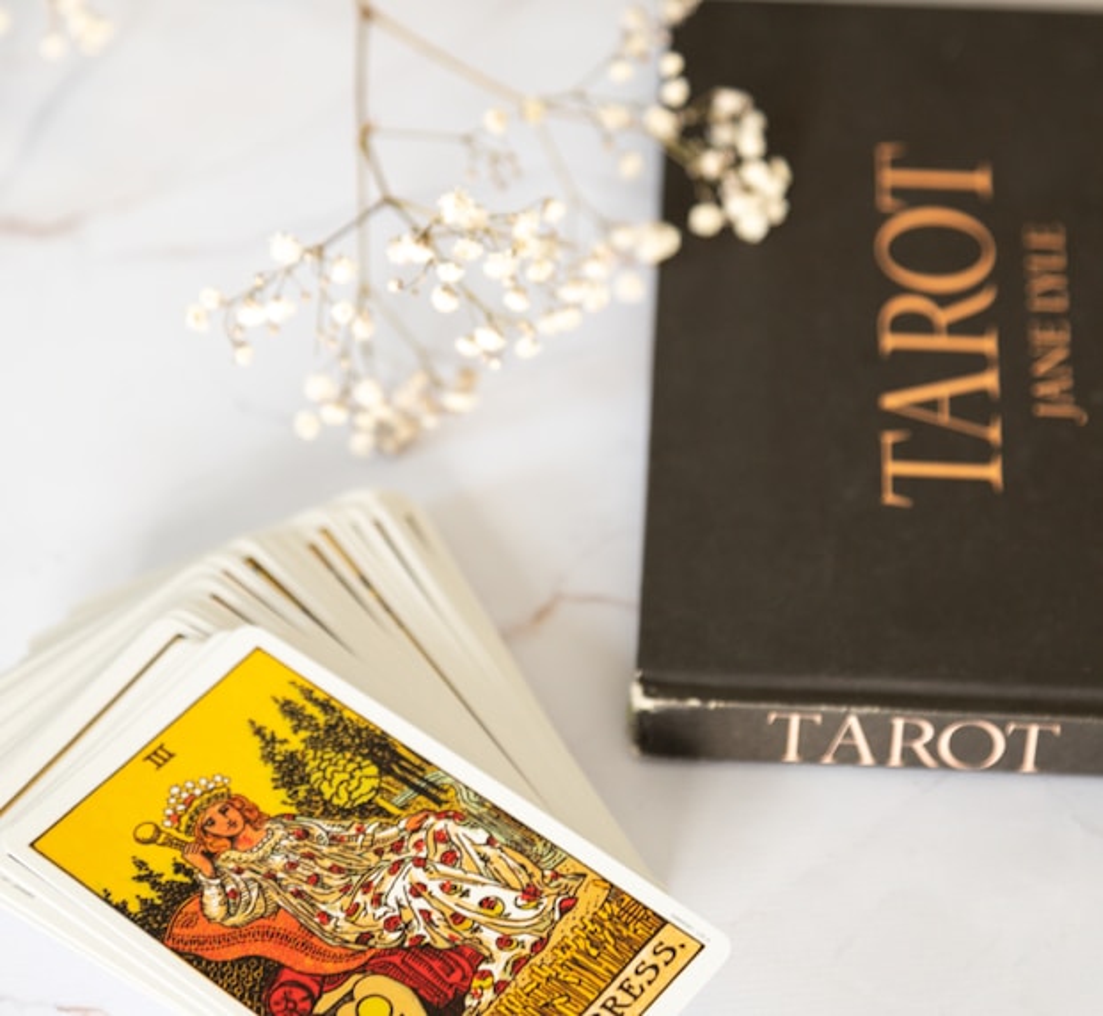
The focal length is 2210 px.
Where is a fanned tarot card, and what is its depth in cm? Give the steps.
Location: (336, 864)
Opposite edges: (54, 784), (714, 965)
Size in pixels = sqrt((714 - 54)^2 + (965 - 784)^2) = 684 px
Physical size: about 13.2 cm
Depth = focal length * physical size / size in pixels = 2210 * 13.2 / 684 = 42.6 cm
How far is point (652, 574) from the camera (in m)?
0.47
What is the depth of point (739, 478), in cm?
47.5
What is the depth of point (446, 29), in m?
0.54
